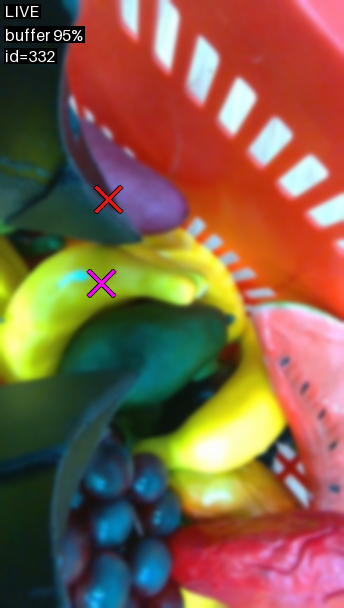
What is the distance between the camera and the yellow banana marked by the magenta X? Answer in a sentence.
It's about 0.139 m away.
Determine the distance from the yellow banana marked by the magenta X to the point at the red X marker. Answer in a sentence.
They're about 0.046 m apart.
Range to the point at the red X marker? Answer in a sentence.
The depth is 0.102 m.
